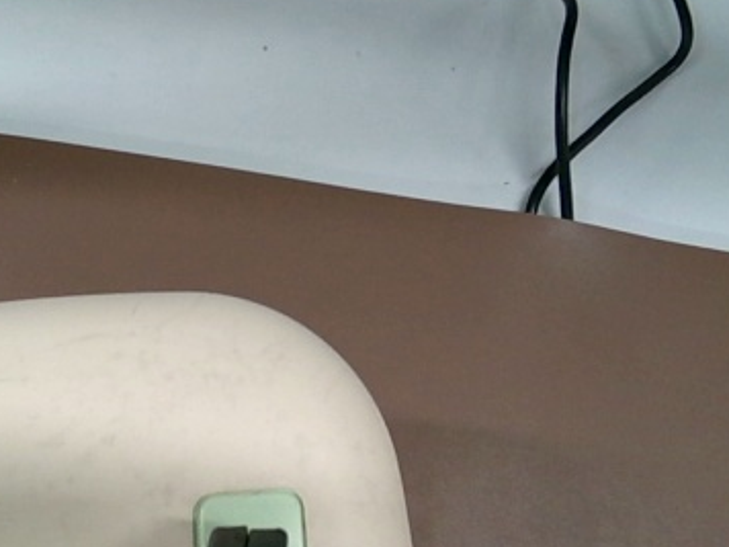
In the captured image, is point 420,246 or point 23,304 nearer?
point 23,304

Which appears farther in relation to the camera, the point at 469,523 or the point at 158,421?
the point at 469,523

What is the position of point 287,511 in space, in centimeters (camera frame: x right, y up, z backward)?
(-1.8, -5.4, -17.8)

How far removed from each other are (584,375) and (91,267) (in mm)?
248

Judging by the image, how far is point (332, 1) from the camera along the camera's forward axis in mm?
457

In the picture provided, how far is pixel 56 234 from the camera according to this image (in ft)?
1.287

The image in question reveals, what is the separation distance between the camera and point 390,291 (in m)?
0.393

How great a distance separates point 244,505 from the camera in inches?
6.98

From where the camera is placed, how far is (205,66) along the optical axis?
0.439 meters

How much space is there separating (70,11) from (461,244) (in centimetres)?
26.1

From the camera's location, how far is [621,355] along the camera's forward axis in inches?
15.33

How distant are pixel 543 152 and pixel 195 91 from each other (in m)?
0.193

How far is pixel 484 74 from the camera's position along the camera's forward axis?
17.60 inches

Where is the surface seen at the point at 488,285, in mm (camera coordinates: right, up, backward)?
(61, -6, -396)

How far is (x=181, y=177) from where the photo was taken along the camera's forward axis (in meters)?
0.406

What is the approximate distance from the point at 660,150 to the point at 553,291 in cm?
10.7

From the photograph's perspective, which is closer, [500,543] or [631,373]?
[500,543]

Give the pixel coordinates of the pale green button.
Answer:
(252, 523)
